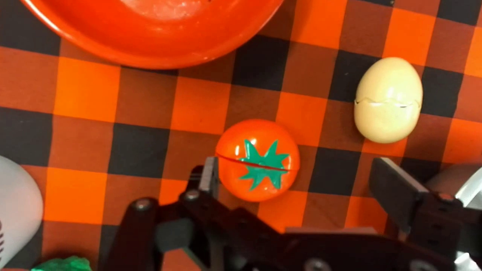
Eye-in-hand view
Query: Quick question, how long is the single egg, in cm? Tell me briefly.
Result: Estimated 6.3 centimetres.
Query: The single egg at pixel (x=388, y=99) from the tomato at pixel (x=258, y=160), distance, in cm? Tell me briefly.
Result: About 10.0 centimetres apart.
